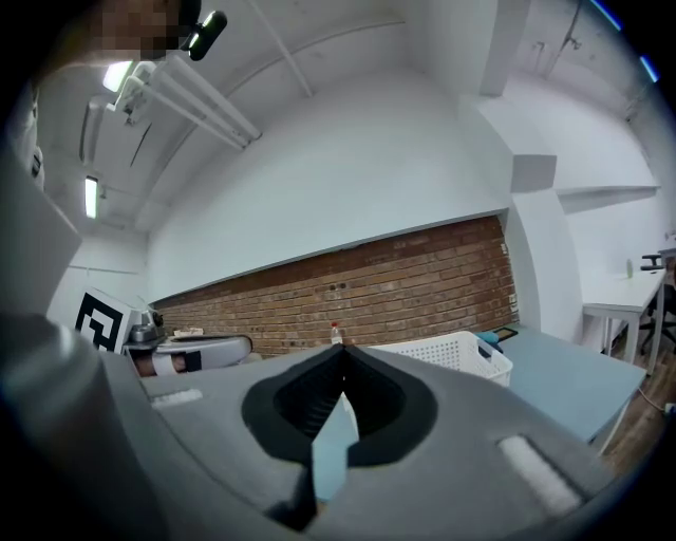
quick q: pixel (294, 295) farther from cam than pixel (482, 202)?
Yes.
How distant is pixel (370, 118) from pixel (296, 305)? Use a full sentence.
Measured in 3D, the distance from pixel (296, 305) to pixel (370, 118) is 147.3 centimeters.
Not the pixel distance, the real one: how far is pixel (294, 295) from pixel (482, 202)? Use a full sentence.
In the real scene, pixel (294, 295) and pixel (482, 202) are separated by 131.6 centimeters, point to point.
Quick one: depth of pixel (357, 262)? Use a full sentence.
The depth of pixel (357, 262) is 99.4 centimeters.
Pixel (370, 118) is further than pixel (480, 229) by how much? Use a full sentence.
How much farther pixel (370, 118) is than pixel (480, 229) from the camera: 13.9 centimeters.
